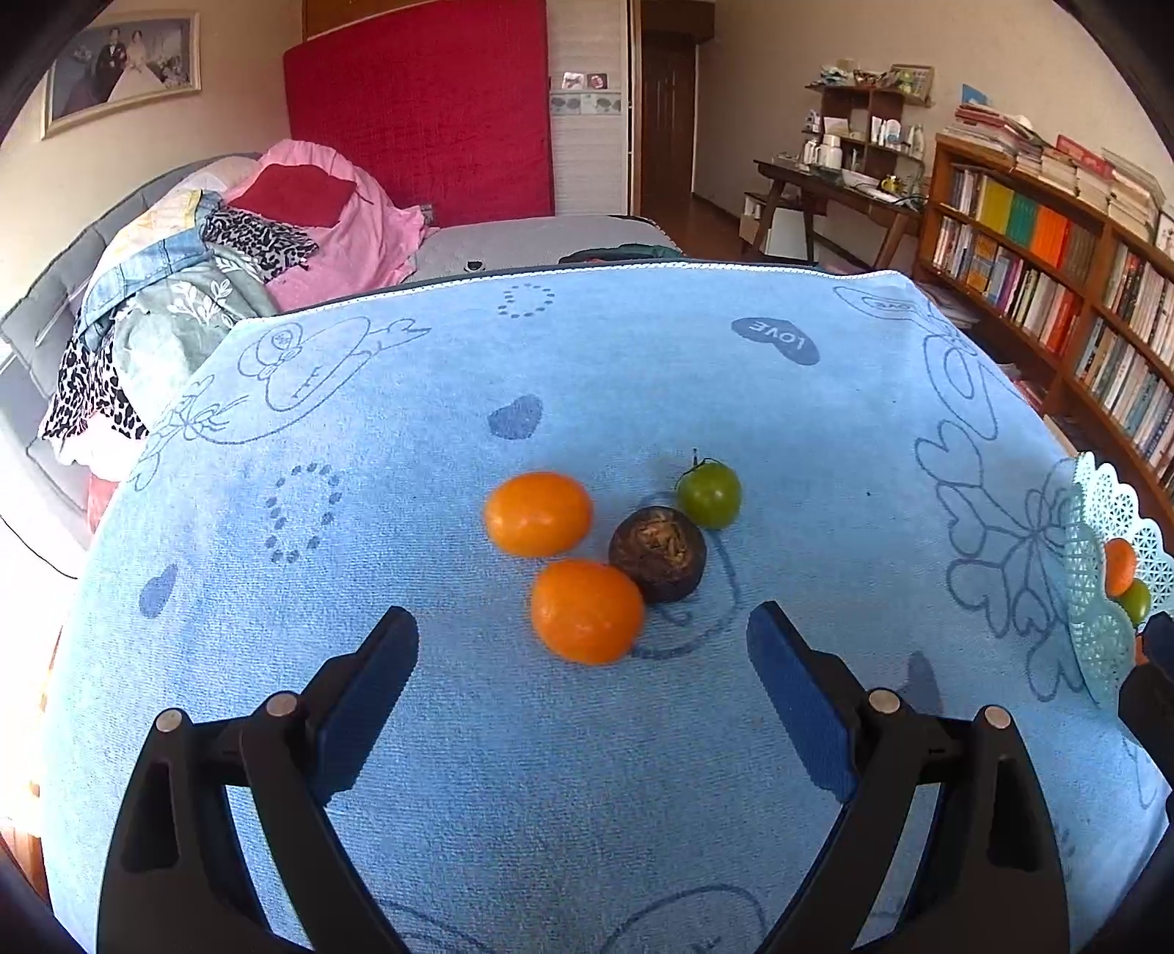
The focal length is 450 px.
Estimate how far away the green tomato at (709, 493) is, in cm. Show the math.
Physical size ≈ 2.9 cm
Opposite edges: (688, 471), (734, 518)
Apparent size = sqrt((734 - 688)^2 + (518 - 471)^2) = 66 px
Depth = focal length * physical size / apparent size = 450 * 2.9 / 66 = 19.8 cm
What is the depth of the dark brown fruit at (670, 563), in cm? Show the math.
Physical size ≈ 3.9 cm
Opposite edges: (628, 517), (694, 588)
Apparent size = sqrt((694 - 628)^2 + (588 - 517)^2) = 97 px
Depth = focal length * physical size / apparent size = 450 * 3.9 / 97 = 18.1 cm
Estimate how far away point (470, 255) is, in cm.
153.2
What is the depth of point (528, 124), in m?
2.149
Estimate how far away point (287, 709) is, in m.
0.064
